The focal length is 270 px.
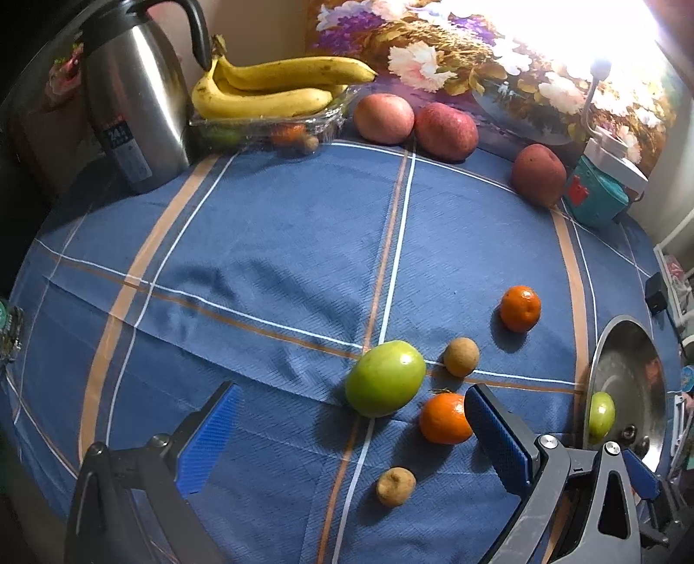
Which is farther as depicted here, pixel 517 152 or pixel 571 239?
pixel 517 152

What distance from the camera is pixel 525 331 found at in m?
0.182

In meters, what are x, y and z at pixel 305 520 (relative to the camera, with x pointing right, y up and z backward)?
(-0.030, -0.141, -0.131)

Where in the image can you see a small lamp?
(600, 69)

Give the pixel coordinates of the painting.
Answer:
(499, 65)

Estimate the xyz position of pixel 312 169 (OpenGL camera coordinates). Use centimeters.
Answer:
(-4.1, 14.2, -25.1)

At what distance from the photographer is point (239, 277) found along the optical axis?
196 millimetres

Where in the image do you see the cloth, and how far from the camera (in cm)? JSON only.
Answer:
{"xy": [281, 243], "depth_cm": 21.1}

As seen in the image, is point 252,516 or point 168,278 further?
point 168,278

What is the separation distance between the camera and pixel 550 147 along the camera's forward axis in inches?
10.12

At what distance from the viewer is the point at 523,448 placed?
0.203ft

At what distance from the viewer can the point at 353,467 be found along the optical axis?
149mm

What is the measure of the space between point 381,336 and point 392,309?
23mm

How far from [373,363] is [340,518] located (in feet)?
0.358

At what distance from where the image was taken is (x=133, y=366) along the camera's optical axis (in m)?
0.160

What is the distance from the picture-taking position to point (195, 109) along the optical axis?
20.9 centimetres

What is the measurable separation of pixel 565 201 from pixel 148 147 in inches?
22.05

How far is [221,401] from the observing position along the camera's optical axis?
0.089 m

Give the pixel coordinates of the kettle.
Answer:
(134, 104)

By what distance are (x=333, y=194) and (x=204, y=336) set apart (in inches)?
6.67

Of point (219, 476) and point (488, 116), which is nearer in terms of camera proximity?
point (219, 476)
